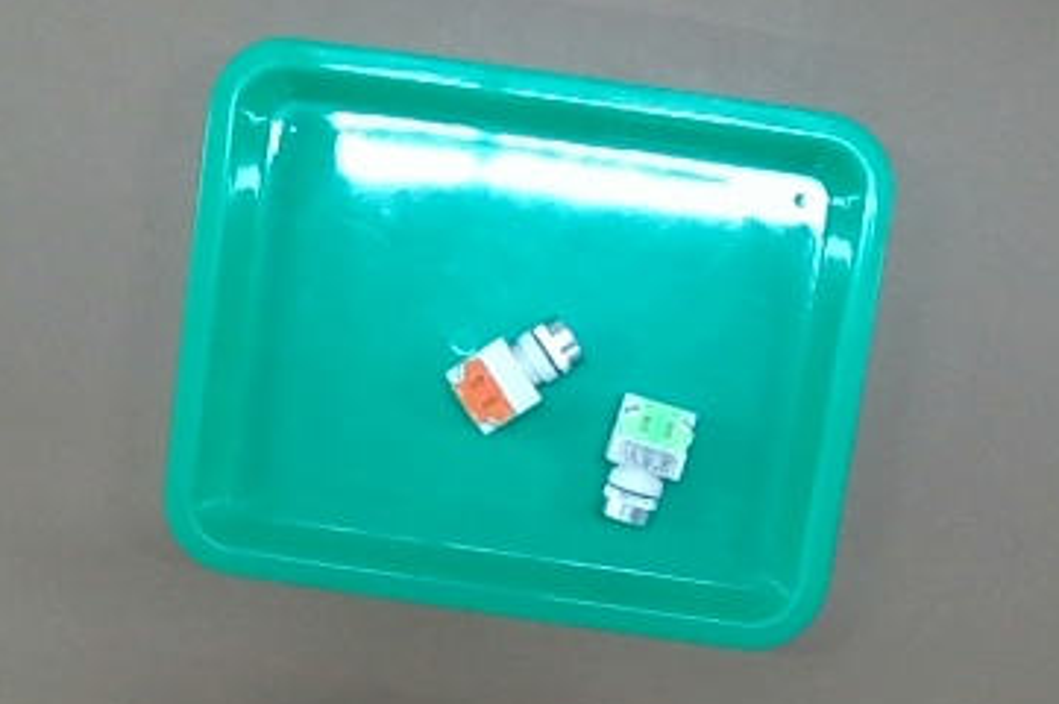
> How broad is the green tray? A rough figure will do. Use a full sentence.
Measured across, the green tray comes to 0.33 m.
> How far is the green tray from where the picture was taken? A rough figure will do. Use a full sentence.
Relative to the camera, the green tray sits at a depth of 0.58 m.
